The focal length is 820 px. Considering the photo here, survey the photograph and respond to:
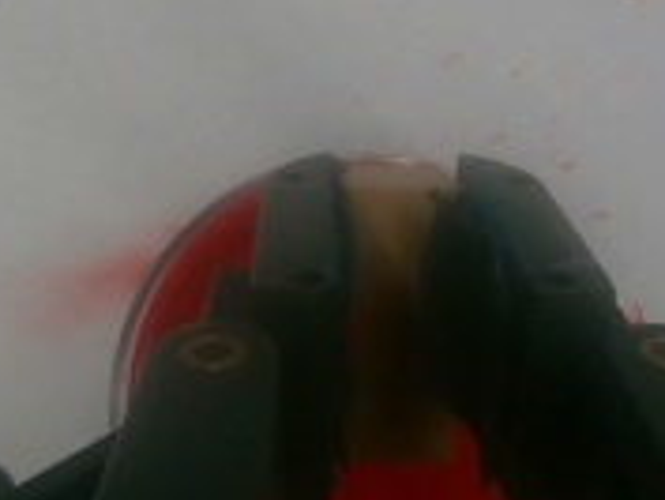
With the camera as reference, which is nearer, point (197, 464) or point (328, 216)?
point (197, 464)

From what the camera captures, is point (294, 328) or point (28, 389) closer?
point (294, 328)

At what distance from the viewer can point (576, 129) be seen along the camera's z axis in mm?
161

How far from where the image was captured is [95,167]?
0.143 m

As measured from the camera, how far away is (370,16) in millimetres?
161

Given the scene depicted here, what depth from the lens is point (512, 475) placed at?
0.084 m

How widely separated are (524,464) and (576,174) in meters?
0.088

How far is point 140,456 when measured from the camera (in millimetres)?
62

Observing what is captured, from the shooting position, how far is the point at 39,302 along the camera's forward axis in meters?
0.135

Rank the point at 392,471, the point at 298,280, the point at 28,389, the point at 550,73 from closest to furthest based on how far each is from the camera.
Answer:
the point at 298,280
the point at 392,471
the point at 28,389
the point at 550,73

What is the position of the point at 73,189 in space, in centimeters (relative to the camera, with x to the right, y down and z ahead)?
(-4.5, -1.1, 14.1)

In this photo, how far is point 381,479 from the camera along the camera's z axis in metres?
0.106

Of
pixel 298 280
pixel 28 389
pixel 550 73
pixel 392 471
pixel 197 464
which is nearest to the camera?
pixel 197 464

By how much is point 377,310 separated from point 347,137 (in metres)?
0.060

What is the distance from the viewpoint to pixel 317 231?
3.54 inches

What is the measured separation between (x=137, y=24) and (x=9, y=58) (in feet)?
0.078

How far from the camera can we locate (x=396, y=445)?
0.098 metres

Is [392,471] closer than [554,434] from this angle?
No

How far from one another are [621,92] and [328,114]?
0.061 metres

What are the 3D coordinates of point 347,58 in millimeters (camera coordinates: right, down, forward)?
(3, -37, 157)

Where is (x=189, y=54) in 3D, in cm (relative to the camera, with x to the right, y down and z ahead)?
(-2.7, -3.7, 15.2)
